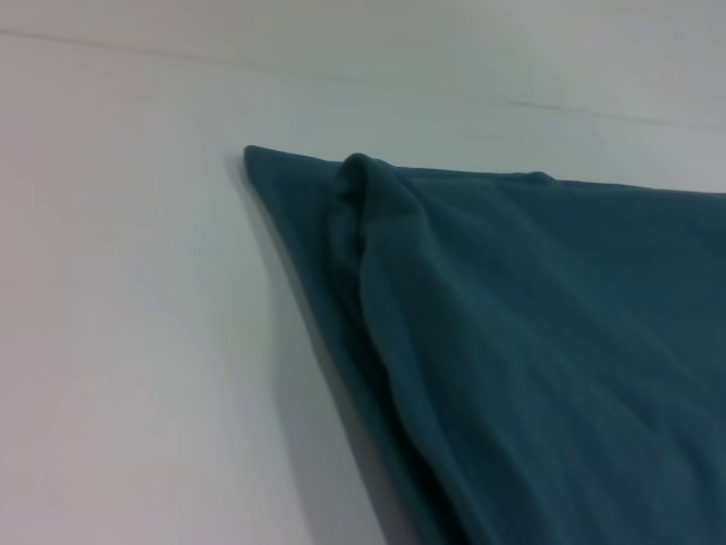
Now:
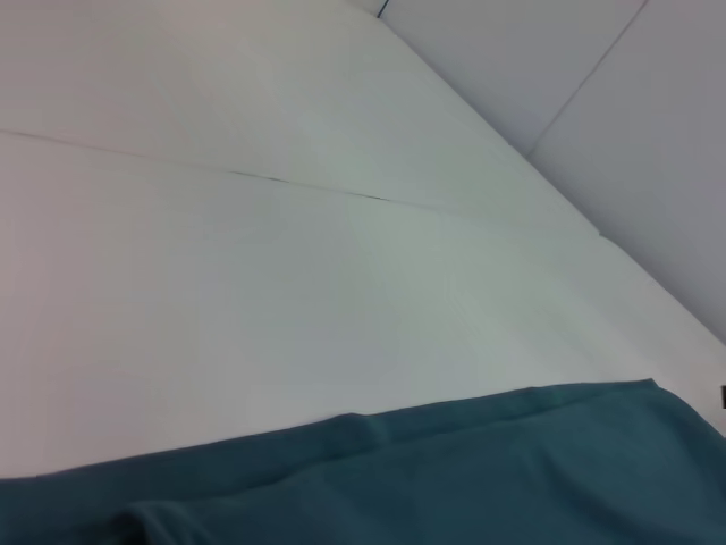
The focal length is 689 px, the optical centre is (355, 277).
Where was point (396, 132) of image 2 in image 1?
[668, 51]
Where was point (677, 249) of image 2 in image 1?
out of view
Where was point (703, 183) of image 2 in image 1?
out of view
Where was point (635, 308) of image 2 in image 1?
out of view
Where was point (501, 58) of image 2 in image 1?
out of view
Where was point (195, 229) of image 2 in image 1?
[484, 157]
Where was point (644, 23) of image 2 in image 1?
out of view
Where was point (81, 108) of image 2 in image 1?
[374, 49]
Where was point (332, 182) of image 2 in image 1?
[607, 106]
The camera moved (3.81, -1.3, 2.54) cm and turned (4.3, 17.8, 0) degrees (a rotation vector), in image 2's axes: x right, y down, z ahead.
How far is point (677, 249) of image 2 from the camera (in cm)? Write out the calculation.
Same point in image 1: out of view, so can't triangulate
Depth by eye ~ 89.6 cm
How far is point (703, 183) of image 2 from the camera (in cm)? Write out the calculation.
Same point in image 1: out of view, so can't triangulate
Depth by eye ~ 87.8 cm
